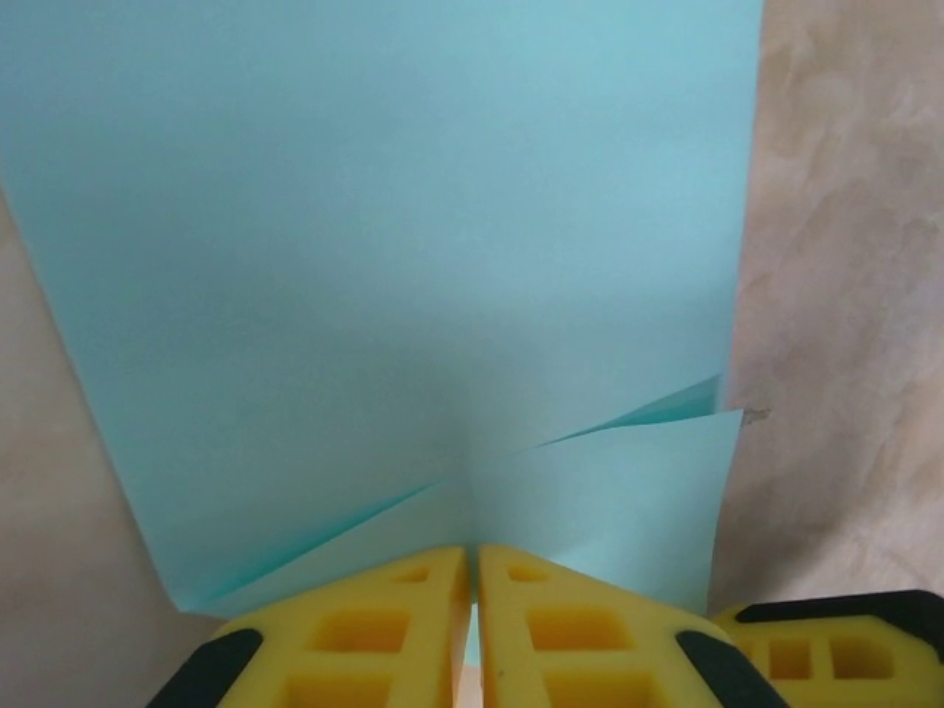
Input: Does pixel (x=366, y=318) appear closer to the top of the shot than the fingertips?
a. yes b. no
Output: a. yes
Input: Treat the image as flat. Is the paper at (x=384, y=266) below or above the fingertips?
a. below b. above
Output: b. above
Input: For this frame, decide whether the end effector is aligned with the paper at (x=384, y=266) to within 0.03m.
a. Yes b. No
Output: b. No
